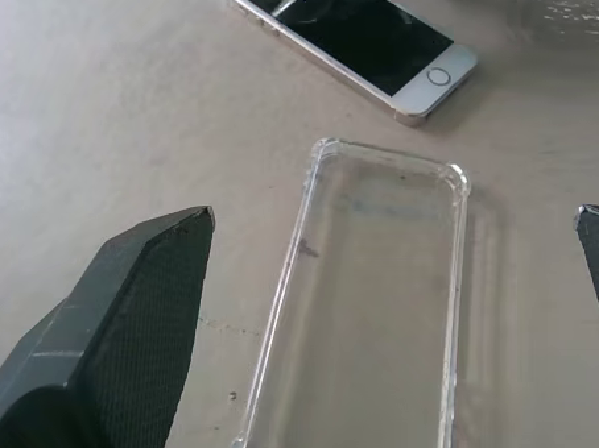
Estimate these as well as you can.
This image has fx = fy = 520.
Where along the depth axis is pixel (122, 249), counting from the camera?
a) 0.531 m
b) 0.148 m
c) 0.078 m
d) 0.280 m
c
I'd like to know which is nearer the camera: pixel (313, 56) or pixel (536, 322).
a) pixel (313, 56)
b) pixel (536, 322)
b
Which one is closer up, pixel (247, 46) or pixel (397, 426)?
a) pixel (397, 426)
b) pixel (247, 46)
a
